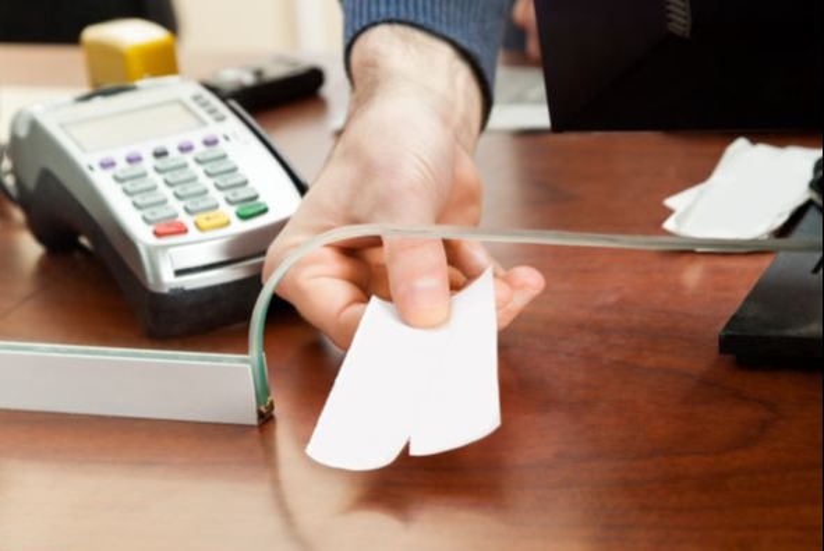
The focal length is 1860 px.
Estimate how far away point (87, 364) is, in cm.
88.1
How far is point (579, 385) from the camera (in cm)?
88.8
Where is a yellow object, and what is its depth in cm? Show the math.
Position in the image: (127, 52)
Opposite edges: (85, 53), (174, 50)
Size in pixels = √((174 − 85)² + (53 − 50)²) = 89 px
Real size ≈ 6.5 cm
Distance from the camera = focal length × real size / size in pixels = 1860 × 6.5 / 89 = 135.8 cm
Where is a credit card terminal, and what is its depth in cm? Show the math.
Position in the image: (156, 195)
Opposite edges: (17, 115), (262, 260)
Size in pixels = √((262 − 17)² + (260 − 115)²) = 285 px
Real size ≈ 15.8 cm
Distance from the camera = focal length × real size / size in pixels = 1860 × 15.8 / 285 = 103.1 cm
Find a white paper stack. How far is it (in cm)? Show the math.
Position in the image: (413, 387)
Opposite edges: (317, 461), (497, 322)
Size in pixels = √((497 − 317)² + (461 − 322)²) = 227 px
Real size ≈ 10.3 cm
Distance from the camera = focal length × real size / size in pixels = 1860 × 10.3 / 227 = 84.4 cm
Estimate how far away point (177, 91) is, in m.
1.13
